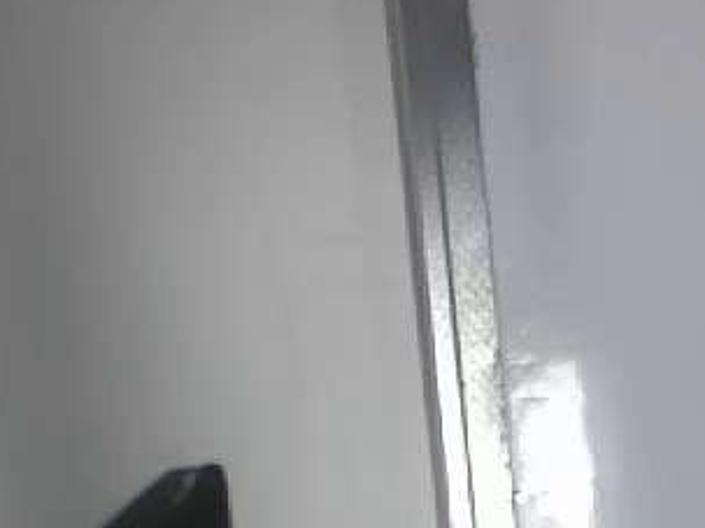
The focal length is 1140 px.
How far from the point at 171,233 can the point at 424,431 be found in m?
0.077

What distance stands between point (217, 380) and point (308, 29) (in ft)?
0.283

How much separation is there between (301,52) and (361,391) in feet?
0.271

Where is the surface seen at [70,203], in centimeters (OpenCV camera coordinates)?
(-6.4, -1.4, 27.4)

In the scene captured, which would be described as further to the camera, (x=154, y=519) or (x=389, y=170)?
(x=389, y=170)

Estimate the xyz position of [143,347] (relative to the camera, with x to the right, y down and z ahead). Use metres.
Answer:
(-0.049, 0.020, 0.279)

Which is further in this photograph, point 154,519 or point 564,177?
point 564,177

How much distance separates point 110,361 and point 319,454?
54mm

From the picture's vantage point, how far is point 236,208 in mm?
273

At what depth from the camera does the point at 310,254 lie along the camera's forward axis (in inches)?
10.83

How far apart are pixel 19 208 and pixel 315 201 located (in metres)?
0.067

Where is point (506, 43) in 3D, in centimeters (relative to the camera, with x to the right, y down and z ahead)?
(3.6, -5.2, 26.4)

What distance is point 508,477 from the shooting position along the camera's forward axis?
282mm

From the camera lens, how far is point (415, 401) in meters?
0.281

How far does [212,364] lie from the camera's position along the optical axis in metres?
0.280

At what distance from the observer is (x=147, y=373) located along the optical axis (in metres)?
0.280

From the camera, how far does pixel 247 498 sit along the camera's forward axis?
0.285 meters

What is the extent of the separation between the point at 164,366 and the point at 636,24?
13.8cm

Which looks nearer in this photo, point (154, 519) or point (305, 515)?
point (154, 519)

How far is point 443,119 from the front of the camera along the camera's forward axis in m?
0.267

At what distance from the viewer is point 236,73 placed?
0.880ft
